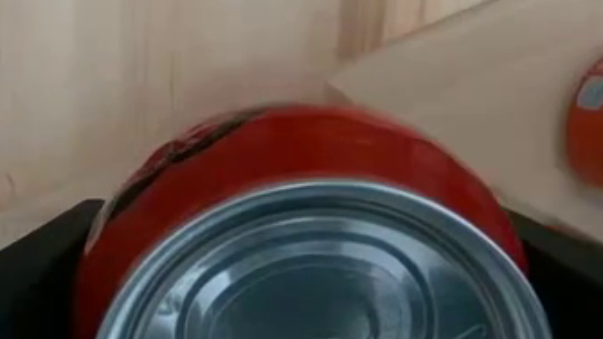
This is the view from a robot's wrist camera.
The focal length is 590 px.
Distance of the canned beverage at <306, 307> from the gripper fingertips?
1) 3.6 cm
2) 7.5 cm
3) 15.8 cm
1) 3.6 cm
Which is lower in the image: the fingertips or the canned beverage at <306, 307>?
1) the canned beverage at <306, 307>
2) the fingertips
1) the canned beverage at <306, 307>
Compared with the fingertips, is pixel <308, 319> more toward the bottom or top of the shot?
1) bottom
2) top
1) bottom
